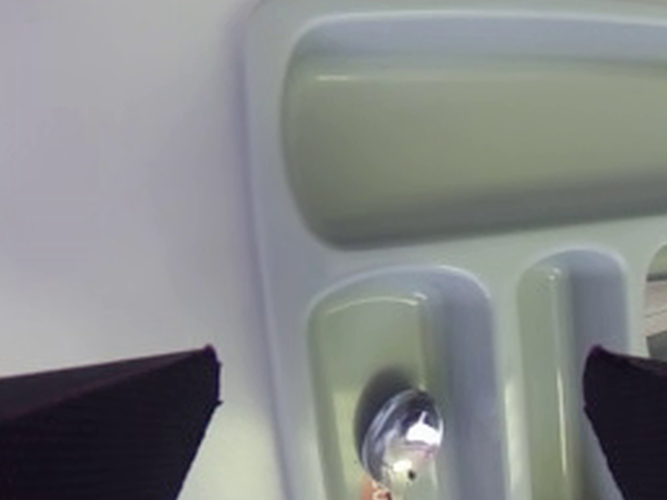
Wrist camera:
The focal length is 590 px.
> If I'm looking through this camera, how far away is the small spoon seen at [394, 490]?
It's roughly 20.6 centimetres from the lens.
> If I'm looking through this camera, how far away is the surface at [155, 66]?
It's roughly 19.9 centimetres from the lens.
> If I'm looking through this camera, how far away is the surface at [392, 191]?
It's roughly 21.4 centimetres from the lens.
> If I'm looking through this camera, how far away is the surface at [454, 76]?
It's roughly 22.0 centimetres from the lens.
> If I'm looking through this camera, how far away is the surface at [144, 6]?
It's roughly 19.8 centimetres from the lens.
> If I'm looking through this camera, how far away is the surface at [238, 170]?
It's roughly 20.5 centimetres from the lens.
